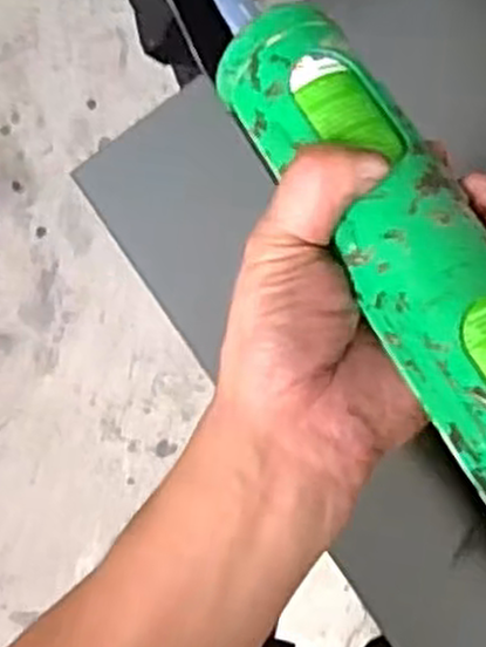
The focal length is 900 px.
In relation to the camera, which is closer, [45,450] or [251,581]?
[251,581]

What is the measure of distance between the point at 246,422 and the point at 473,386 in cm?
8.5

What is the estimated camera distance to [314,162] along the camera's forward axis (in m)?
0.315

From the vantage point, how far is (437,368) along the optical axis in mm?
299

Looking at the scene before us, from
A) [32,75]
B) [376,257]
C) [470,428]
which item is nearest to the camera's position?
[470,428]

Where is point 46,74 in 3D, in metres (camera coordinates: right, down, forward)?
(-0.302, -0.378, 1.417)

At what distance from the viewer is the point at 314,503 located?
1.081 feet

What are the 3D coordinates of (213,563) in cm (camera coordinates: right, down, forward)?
(-1.1, 9.0, 33.2)

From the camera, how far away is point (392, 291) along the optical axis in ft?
1.027

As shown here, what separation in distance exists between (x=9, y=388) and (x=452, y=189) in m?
1.209

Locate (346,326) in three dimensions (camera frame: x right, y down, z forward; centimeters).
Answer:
(3.7, 0.1, 32.3)

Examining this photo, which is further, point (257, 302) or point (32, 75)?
point (32, 75)

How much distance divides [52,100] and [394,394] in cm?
121.2

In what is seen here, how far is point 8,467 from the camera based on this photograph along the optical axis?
57.52 inches

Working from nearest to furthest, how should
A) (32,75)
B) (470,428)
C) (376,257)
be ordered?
(470,428) < (376,257) < (32,75)

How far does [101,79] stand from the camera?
4.630 feet

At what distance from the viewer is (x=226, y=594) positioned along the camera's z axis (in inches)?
13.04

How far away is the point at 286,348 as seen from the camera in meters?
0.315

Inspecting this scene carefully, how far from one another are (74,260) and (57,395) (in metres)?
0.220

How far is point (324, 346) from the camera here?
0.317 meters

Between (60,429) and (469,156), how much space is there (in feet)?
3.286

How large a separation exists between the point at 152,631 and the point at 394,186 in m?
0.186
